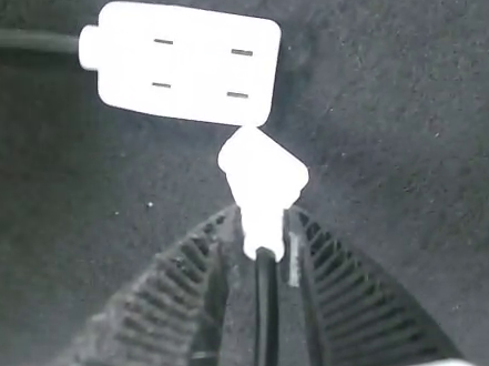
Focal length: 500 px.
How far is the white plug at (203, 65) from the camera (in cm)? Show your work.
Real size ≈ 5.6 cm
Edges: (79, 49), (274, 75)
Apparent size = √((274 - 79)² + (75 - 49)²) = 197 px
Depth = focal length · real size / apparent size = 500 · 5.6 / 197 = 14.2 cm
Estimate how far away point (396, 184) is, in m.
0.171
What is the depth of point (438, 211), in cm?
17.4
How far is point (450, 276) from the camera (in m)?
0.181
